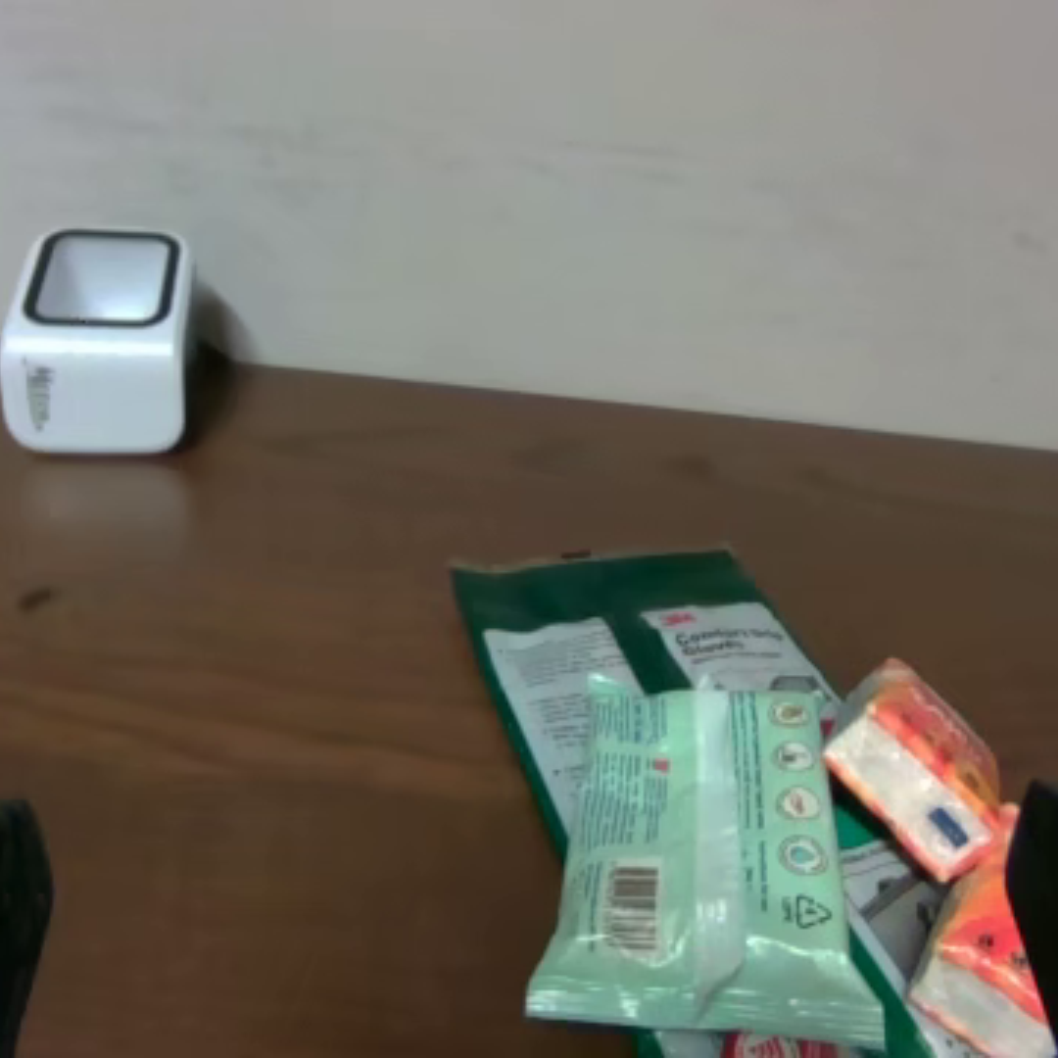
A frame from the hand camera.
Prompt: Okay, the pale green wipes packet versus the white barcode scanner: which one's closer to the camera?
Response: The pale green wipes packet

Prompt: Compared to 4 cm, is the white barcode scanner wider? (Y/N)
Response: Y

